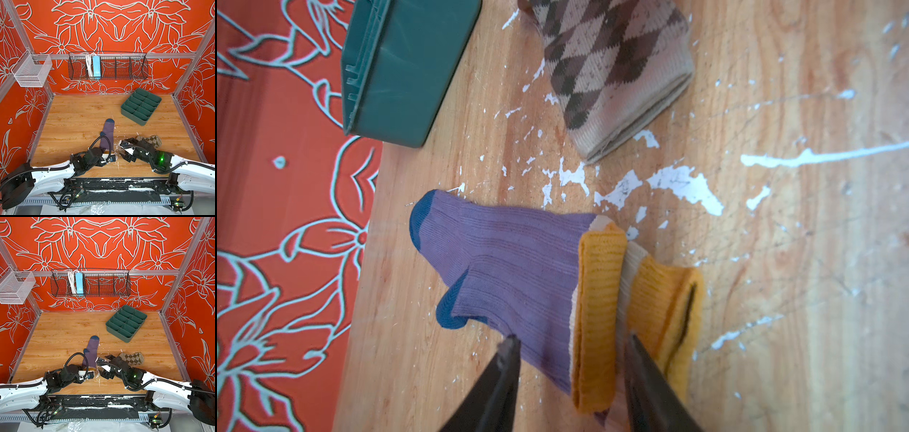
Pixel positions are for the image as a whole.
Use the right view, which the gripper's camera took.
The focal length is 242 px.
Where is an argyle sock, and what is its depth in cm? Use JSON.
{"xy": [606, 63], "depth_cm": 15.3}
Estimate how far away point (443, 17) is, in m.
0.277
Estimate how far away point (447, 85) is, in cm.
32.5
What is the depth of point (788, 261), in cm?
9.5
